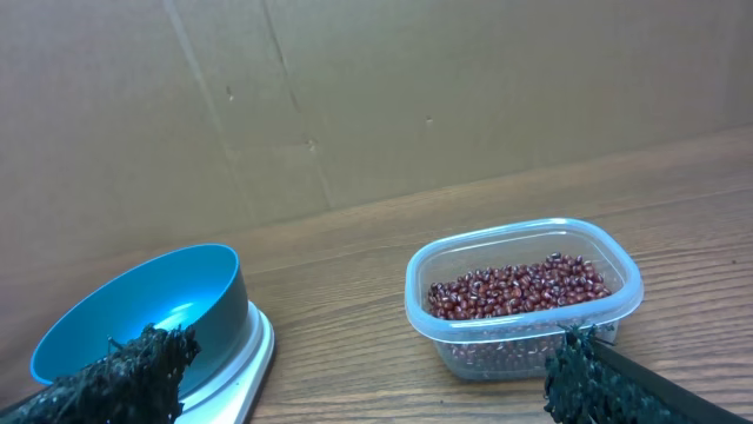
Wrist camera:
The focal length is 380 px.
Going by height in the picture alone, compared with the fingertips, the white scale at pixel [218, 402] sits lower.
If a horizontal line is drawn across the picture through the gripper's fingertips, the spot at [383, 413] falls below it.
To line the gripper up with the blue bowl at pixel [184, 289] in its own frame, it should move 8 inches left and 7 inches down.
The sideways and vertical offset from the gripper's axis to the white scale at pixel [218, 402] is 5 inches left and 8 inches down.
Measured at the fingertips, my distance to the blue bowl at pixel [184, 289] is 15 inches.
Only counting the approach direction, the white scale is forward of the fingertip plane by 6 inches.
